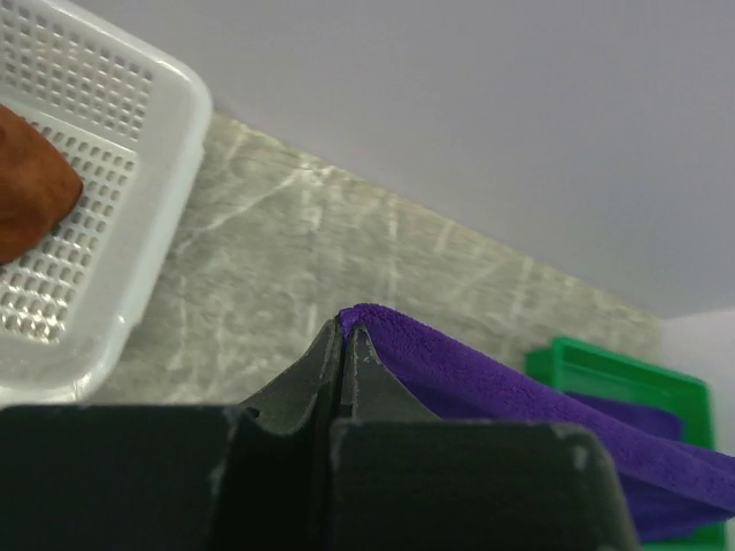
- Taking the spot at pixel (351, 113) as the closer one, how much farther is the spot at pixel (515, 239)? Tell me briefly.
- by 18.3cm
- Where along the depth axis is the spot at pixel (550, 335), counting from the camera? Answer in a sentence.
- I'd say 64.6cm.
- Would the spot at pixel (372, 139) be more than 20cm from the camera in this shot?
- Yes
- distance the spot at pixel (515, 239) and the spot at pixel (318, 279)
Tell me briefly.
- ~30.1cm
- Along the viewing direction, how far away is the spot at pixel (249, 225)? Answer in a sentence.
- I'd estimate 45.7cm.
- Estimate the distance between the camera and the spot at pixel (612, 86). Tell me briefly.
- About 36.4cm.
